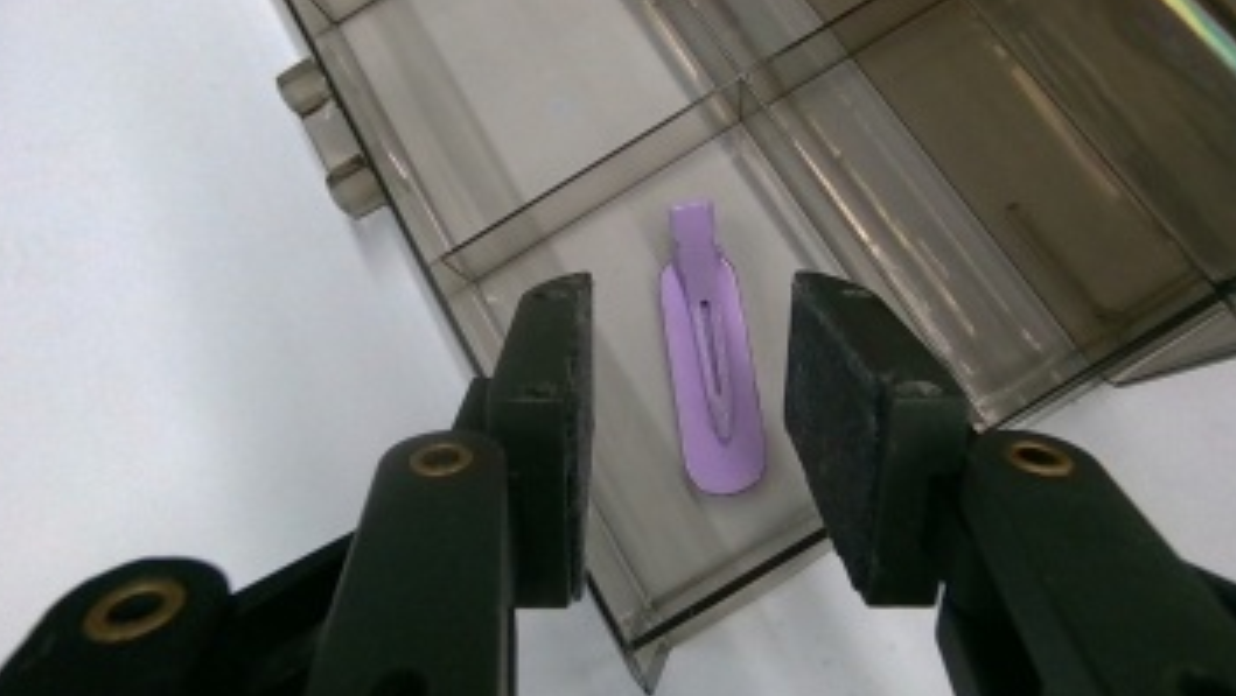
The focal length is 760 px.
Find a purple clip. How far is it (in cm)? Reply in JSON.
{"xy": [719, 410], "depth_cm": 14.1}
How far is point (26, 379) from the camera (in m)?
0.161
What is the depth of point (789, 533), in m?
0.137
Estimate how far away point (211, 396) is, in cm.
15.5
